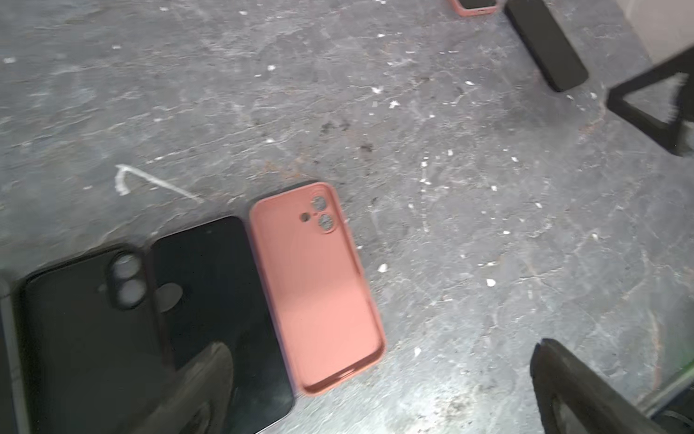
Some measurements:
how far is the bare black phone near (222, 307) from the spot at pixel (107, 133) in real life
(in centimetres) 16.7
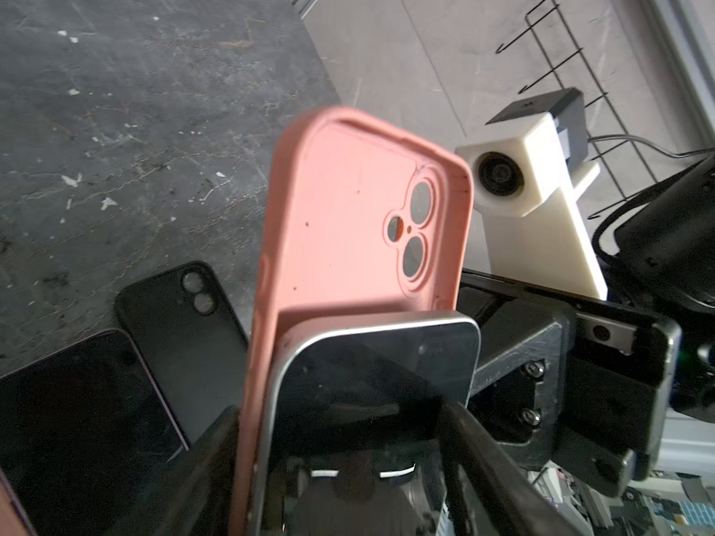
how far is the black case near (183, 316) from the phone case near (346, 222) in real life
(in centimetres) 21.1
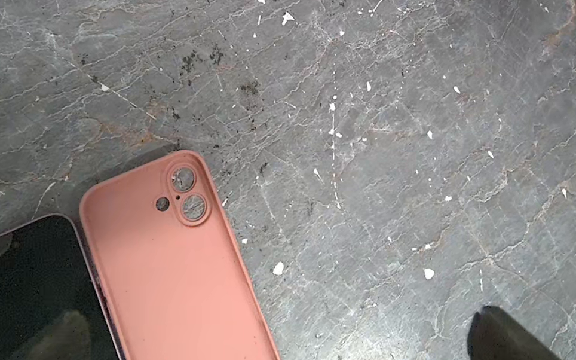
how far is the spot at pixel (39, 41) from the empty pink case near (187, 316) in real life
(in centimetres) 17.9
